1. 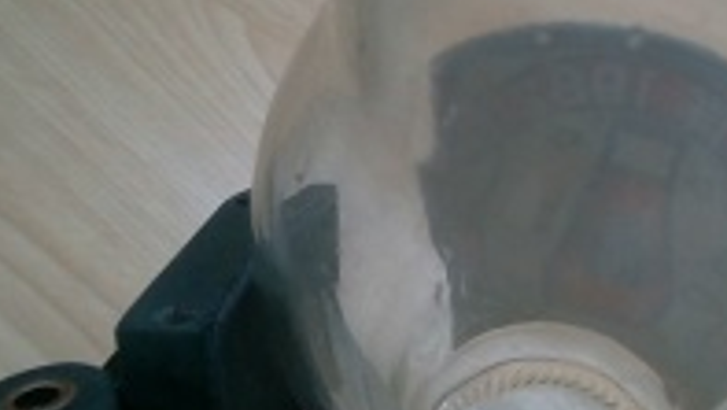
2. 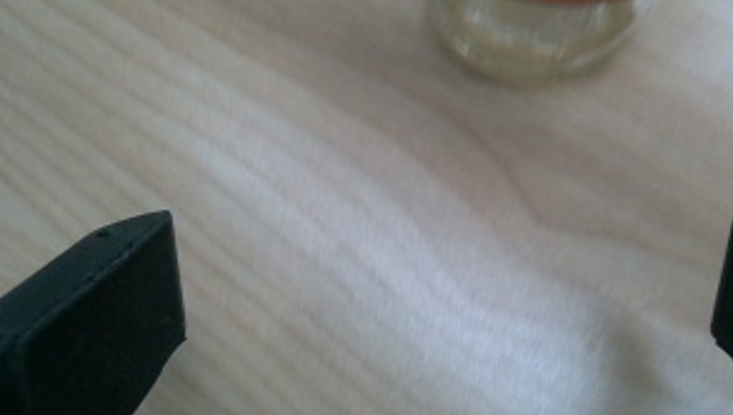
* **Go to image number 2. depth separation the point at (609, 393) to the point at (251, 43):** 47 mm
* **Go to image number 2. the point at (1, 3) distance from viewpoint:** 171 mm
